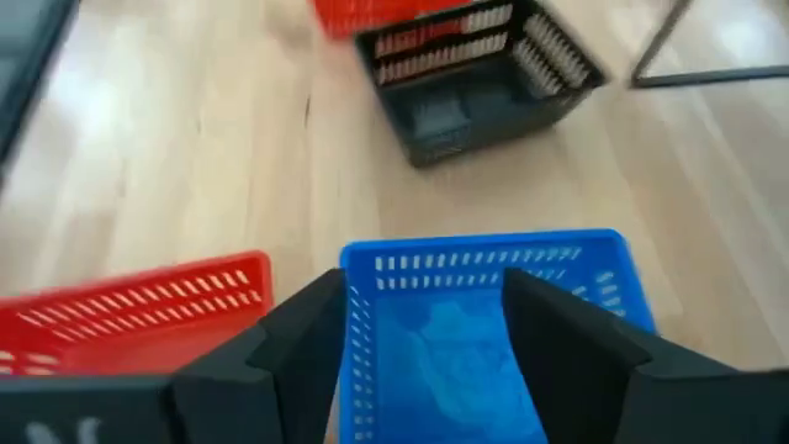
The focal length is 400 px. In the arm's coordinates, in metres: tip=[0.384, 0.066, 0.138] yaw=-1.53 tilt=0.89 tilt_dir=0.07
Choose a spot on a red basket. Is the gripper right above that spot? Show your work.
Red basket: at (132, 324)
Spot straight below the gripper: (421, 378)
Gap right in the image ≈ -0.173 m
Gap up in the image ≈ 0.028 m
Image right, in the arm's axes = (cos(yaw), sin(yaw)) = (cos(-1.53), sin(-1.53)) = (0.041, -0.999)
Image up, in the arm's axes = (-sin(yaw), cos(yaw)) = (0.999, 0.041)
Move = gap right * image right + gap up * image up = -0.173 * (0.041, -0.999) + 0.028 * (0.999, 0.041) = (0.021, 0.174) m
Target = tip + move = (0.384, 0.066) + (0.021, 0.174) = (0.405, 0.240) m
Distance to move = sqrt(0.021^2 + 0.174^2) = 0.175 m
Lined up (within 0.02 m)? 0.175 >= 0.02, so no
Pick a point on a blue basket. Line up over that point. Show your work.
Blue basket: at (432, 380)
Spot straight below the gripper: (421, 378)
Gap right in the image ≈ 0.006 m
Gap up in the image ≈ 0.000 m
Image right, in the arm's axes = (cos(yaw), sin(yaw)) = (cos(-1.53), sin(-1.53)) = (0.041, -0.999)
Image up, in the arm's axes = (-sin(yaw), cos(yaw)) = (0.999, 0.041)
Move = gap right * image right + gap up * image up = 0.006 * (0.041, -0.999) + 0.000 * (0.999, 0.041) = (0.000, -0.006) m
Target = tip + move = (0.384, 0.066) + (0.000, -0.006) = (0.384, 0.060) m
Distance to move = sqrt(0.000^2 + (-0.006)^2) = 0.006 m
Lined up before moving (within 0.02 m)? 0.006 < 0.02, so yes
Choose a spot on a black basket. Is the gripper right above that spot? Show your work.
Black basket: at (481, 72)
Spot straight below the gripper: (421, 378)
Gap right in the image ≈ 0.059 m
Gap up in the image ≈ 0.240 m
Image right, in the arm's axes = (cos(yaw), sin(yaw)) = (cos(-1.53), sin(-1.53)) = (0.041, -0.999)
Image up, in the arm's axes = (-sin(yaw), cos(yaw)) = (0.999, 0.041)
Move = gap right * image right + gap up * image up = 0.059 * (0.041, -0.999) + 0.240 * (0.999, 0.041) = (0.242, -0.049) m
Target = tip + move = (0.384, 0.066) + (0.242, -0.049) = (0.626, 0.017) m
Distance to move = sqrt(0.242^2 + (-0.049)^2) = 0.247 m
Lined up (within 0.02 m)? 0.247 >= 0.02, so no
